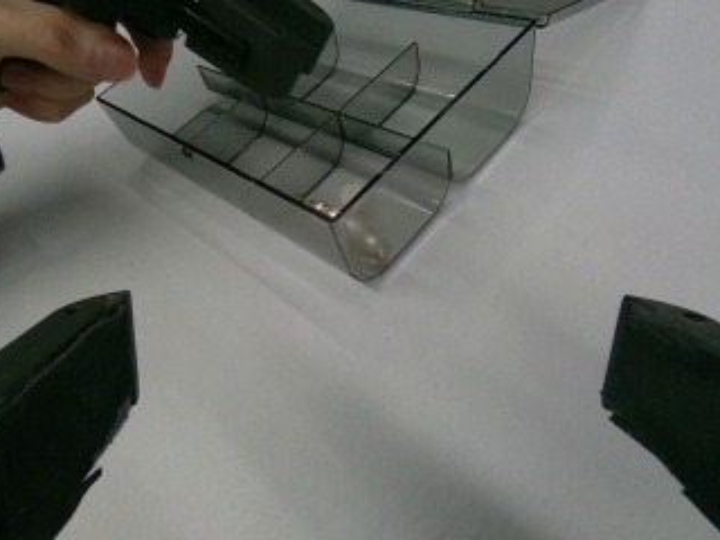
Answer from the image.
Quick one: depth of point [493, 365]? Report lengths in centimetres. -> About 16.5 centimetres.
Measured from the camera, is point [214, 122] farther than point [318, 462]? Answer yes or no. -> yes
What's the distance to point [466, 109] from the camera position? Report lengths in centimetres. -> 18.7 centimetres.
